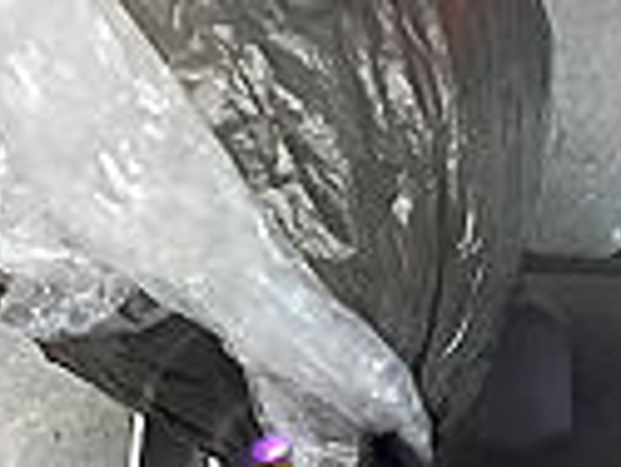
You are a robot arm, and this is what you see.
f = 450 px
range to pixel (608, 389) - 0.32 metres.
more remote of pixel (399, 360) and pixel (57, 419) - Pixel (57, 419).
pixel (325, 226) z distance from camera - 0.12 metres.
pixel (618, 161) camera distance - 0.66 metres.
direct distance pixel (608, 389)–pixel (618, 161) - 0.46 metres.
